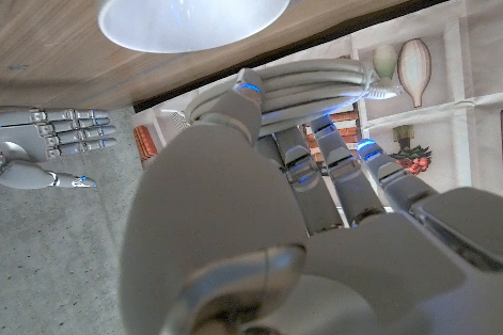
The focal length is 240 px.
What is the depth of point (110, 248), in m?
0.874
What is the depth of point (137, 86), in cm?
63.7
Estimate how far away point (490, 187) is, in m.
0.496
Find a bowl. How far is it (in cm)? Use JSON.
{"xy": [192, 4], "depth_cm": 20.9}
